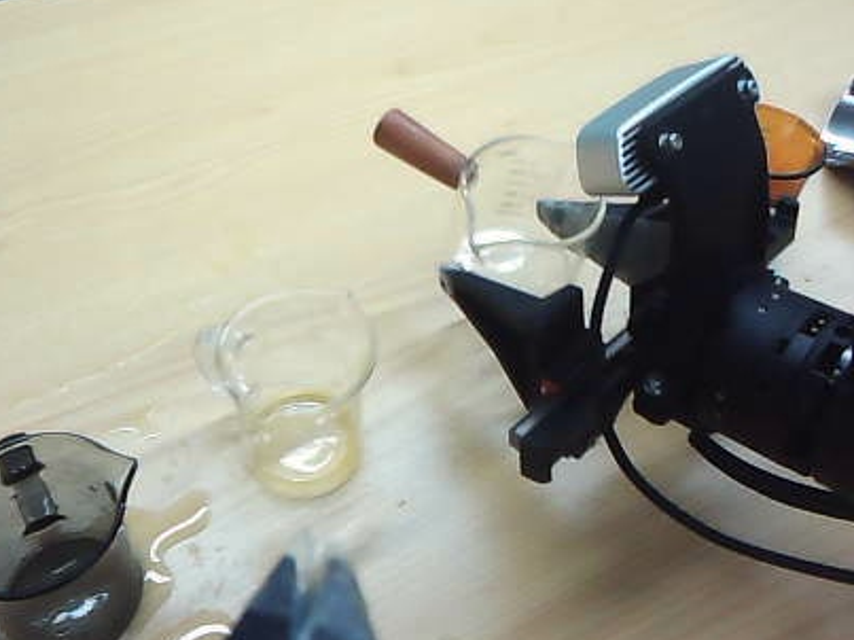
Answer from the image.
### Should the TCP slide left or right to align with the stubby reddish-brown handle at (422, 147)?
Pretty sure it's right.

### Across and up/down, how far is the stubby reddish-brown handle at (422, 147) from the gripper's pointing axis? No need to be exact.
The gripper should go 0.02 m right and 0.09 m down.

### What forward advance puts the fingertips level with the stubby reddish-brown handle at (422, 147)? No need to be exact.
Around 0.31 m forward.

